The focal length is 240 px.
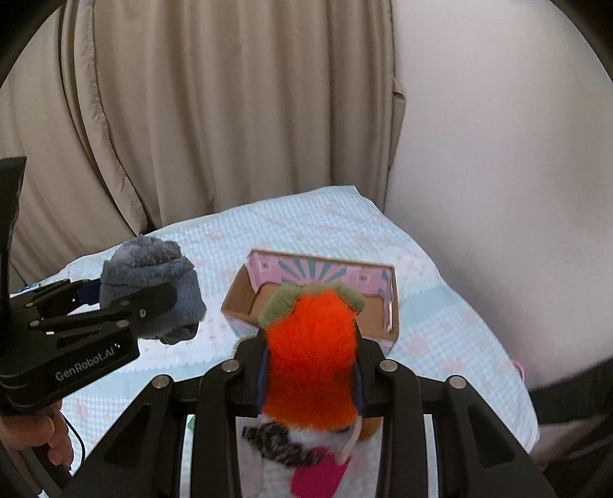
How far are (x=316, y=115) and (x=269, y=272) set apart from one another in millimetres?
598

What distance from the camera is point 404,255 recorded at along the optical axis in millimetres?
610

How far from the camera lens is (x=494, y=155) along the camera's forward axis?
411 millimetres

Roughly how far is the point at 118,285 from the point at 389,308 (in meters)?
0.40

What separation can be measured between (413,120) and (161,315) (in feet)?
2.87

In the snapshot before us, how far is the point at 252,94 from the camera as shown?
24.43 inches

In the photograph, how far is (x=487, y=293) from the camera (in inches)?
21.34

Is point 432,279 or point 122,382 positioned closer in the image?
point 122,382

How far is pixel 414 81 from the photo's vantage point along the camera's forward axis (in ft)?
1.82

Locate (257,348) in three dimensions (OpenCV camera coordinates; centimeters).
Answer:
(-2.0, 3.5, 9.0)

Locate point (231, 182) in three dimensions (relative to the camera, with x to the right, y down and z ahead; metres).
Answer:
(-0.282, -0.294, 0.818)

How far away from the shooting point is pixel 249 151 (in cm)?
76.5

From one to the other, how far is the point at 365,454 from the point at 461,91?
0.87 m

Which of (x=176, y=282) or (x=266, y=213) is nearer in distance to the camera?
(x=176, y=282)

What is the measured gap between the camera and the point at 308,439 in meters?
0.30

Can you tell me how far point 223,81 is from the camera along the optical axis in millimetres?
558

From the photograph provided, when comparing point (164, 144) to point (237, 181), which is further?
point (237, 181)
